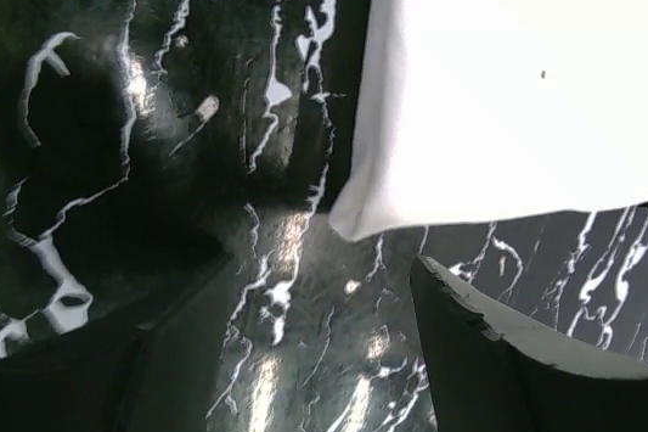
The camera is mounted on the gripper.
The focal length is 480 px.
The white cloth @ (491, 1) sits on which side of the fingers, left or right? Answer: right
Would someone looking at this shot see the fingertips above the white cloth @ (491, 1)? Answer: no
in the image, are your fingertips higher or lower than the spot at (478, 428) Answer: higher
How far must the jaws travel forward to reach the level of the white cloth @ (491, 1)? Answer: 2.2 inches
